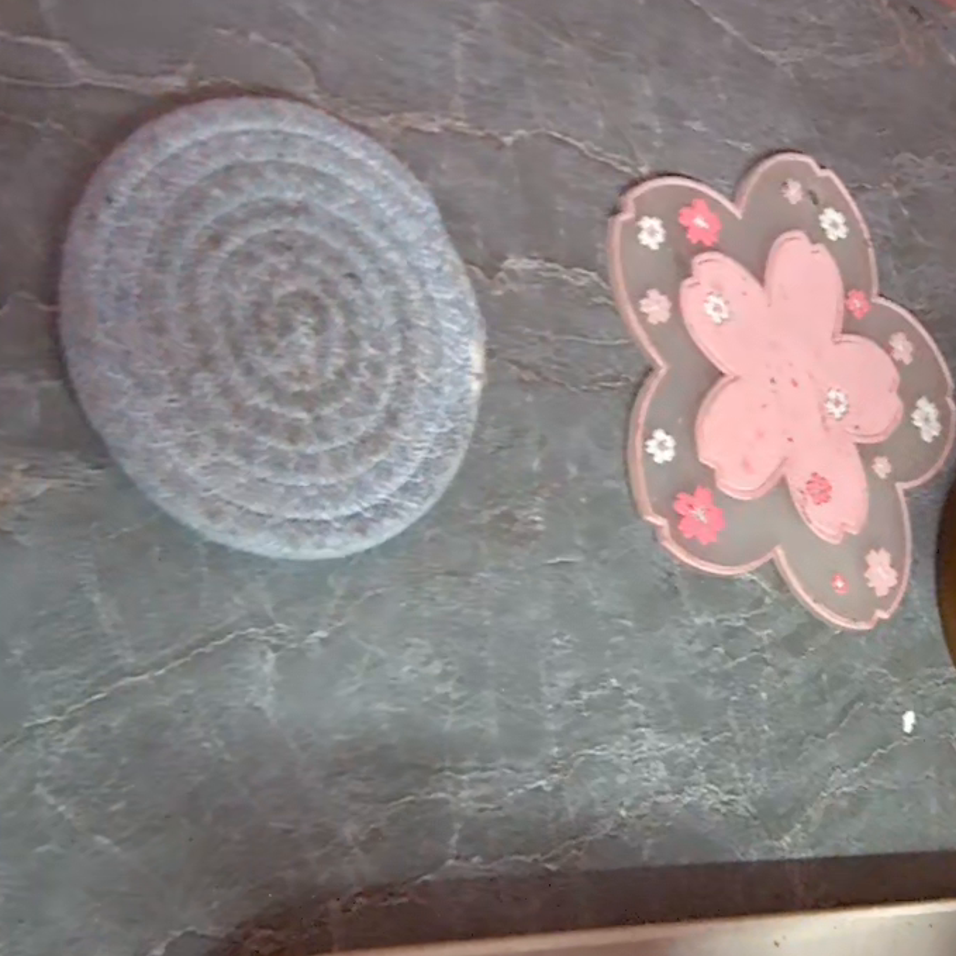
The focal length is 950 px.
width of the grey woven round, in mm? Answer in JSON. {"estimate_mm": 102}
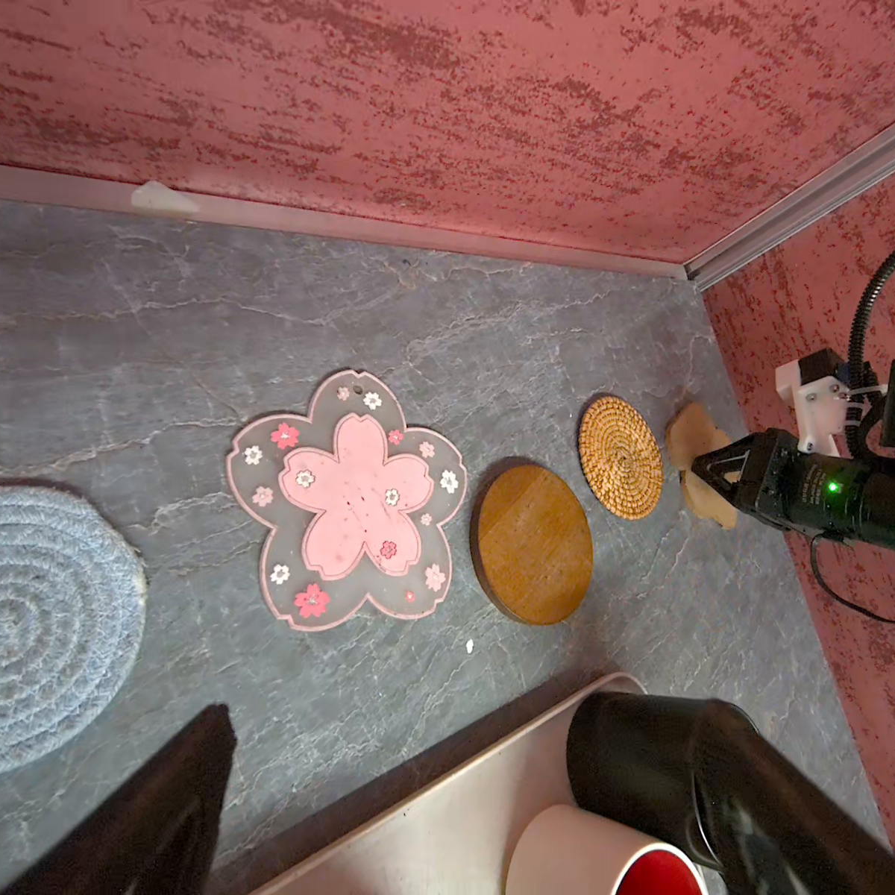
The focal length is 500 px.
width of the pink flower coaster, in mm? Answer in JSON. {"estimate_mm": 138}
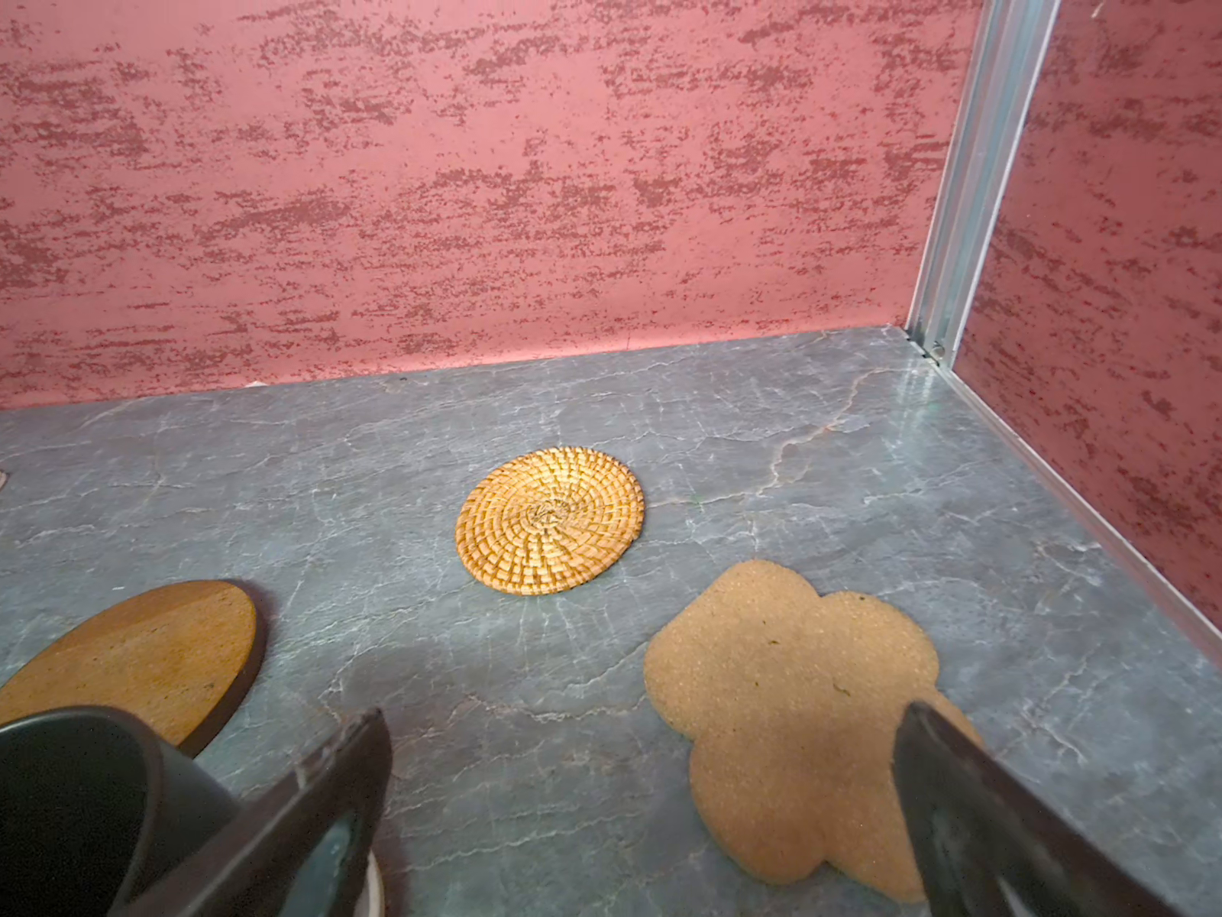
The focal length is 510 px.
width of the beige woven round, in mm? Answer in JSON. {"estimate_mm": 106}
